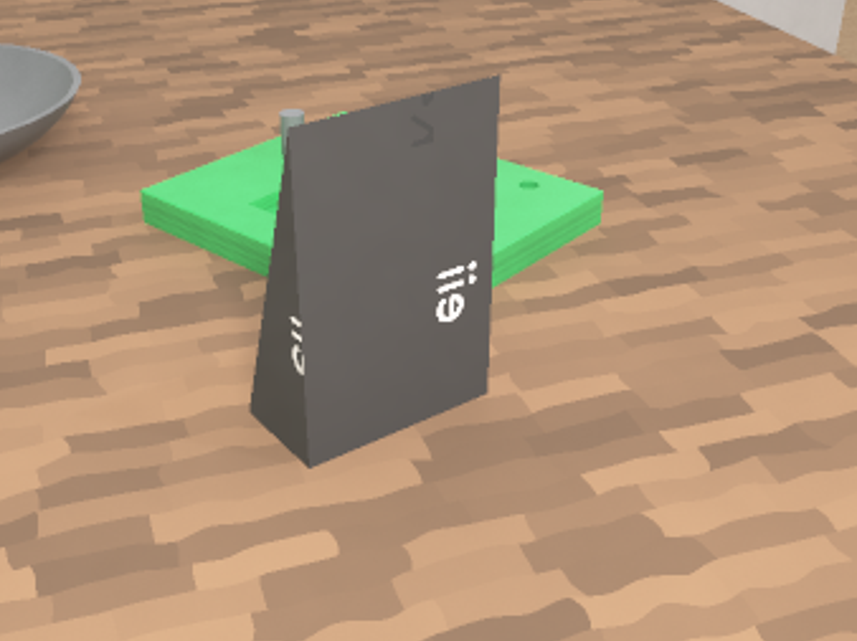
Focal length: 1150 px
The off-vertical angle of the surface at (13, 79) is 46°.
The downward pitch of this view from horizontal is 30°.
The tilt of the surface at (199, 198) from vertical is 88°.
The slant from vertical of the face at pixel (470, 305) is 0°.
